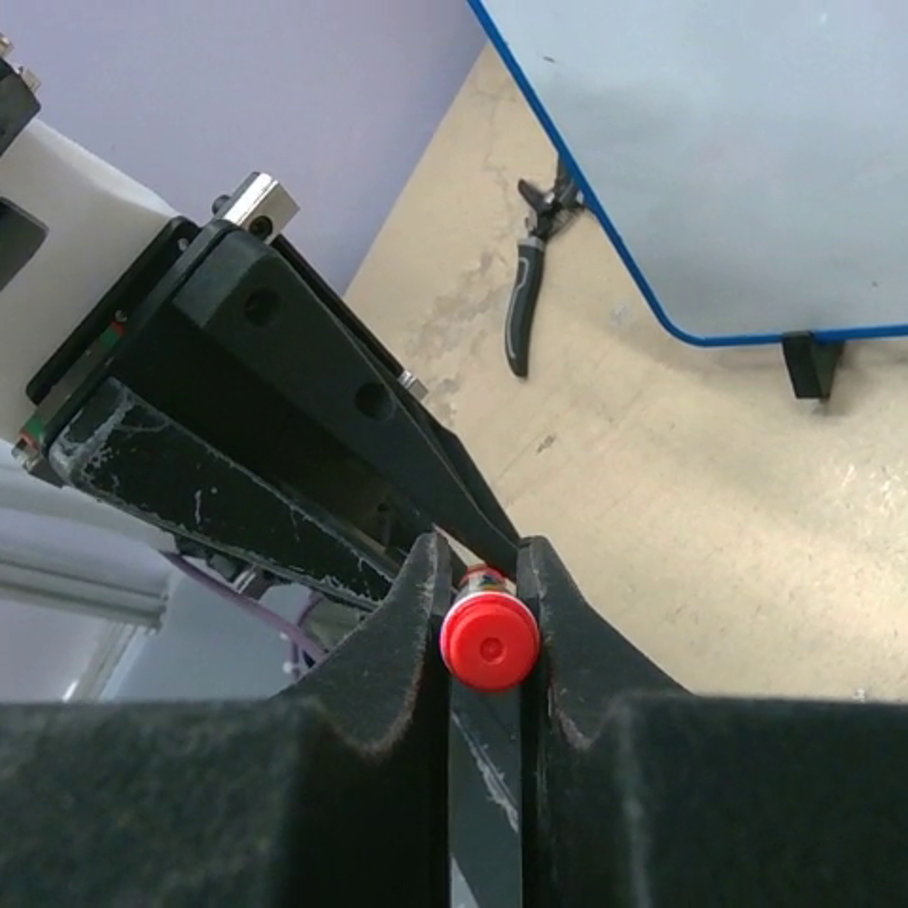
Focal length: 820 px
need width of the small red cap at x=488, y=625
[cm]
1.1cm.
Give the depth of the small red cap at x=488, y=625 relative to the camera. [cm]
8.9cm.
